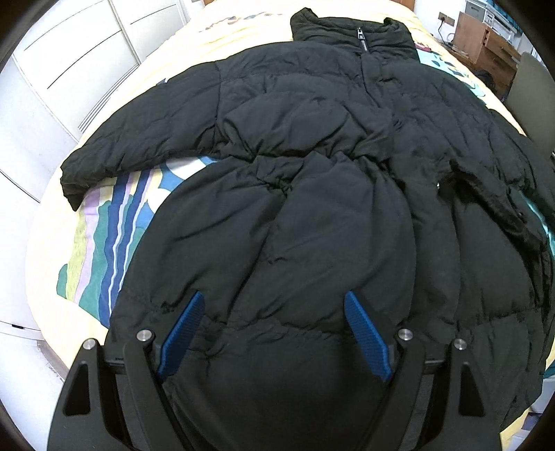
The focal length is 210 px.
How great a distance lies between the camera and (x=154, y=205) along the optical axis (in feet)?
0.776

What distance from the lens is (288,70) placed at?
25.4cm

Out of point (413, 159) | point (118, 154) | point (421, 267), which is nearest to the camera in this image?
point (421, 267)

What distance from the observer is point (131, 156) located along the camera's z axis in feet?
0.756

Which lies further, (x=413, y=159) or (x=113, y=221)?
(x=113, y=221)

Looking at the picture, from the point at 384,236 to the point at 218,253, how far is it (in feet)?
0.396

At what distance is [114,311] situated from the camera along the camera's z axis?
15.8 centimetres

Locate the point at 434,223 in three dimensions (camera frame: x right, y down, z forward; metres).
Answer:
(0.125, -0.008, 0.133)

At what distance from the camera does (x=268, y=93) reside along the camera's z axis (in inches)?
8.39

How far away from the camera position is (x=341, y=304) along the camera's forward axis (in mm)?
122

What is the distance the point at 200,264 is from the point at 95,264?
22.7cm

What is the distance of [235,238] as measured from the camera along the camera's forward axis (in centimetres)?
15.8

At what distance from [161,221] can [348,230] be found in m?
0.156

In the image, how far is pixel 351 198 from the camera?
157 mm

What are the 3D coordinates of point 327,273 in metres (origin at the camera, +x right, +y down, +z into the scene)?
(0.034, 0.025, 0.132)

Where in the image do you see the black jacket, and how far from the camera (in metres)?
[312, 194], 0.163 metres

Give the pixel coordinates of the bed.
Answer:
(45, 250)

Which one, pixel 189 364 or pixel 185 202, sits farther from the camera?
pixel 185 202

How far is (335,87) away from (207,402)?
35.7 centimetres
